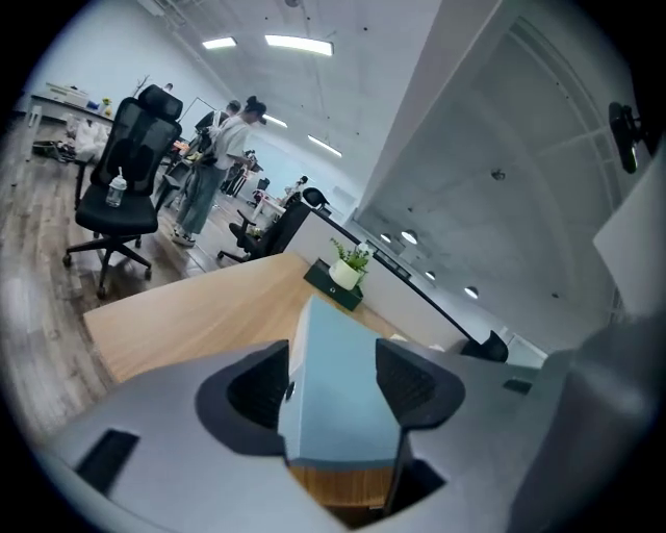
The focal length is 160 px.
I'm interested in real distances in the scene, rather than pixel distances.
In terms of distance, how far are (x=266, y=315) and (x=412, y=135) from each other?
1.850 m

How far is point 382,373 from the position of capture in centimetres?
8.3

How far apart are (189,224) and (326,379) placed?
171.7 cm

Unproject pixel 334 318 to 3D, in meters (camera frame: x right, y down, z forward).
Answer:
(0.002, 0.126, 0.360)

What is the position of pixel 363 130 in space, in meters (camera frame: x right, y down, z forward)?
(0.785, -3.517, 3.330)

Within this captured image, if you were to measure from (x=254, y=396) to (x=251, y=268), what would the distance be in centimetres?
40.5

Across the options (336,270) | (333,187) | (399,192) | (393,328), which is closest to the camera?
(336,270)

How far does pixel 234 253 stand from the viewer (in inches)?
73.35

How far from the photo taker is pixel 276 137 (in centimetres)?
441.9

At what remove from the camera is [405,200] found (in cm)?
438.5

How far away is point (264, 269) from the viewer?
1.493 feet

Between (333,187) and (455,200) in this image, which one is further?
(333,187)

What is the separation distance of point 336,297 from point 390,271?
1.205ft

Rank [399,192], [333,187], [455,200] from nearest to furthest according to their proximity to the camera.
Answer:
1. [455,200]
2. [399,192]
3. [333,187]

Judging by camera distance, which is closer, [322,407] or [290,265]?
[322,407]

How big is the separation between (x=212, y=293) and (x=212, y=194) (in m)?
1.438

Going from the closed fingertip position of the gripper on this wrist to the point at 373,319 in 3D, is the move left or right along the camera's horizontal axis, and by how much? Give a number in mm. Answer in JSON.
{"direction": "right", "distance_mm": 181}

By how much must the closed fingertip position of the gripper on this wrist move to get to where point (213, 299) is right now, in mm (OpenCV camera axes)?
(-216, 7, 120)

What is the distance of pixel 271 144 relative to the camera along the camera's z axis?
4.484 metres

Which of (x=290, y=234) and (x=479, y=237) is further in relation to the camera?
(x=479, y=237)

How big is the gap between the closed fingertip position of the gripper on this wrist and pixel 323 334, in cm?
18.2

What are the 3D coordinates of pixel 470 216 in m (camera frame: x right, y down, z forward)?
(3.272, -1.167, 2.950)

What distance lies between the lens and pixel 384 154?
170.4 centimetres

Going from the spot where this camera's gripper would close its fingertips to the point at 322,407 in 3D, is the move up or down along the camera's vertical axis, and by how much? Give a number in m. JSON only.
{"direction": "down", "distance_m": 0.104}

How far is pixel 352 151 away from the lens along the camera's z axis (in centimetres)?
428.0

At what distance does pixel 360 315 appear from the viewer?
652 millimetres

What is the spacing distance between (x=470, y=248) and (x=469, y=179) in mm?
2497
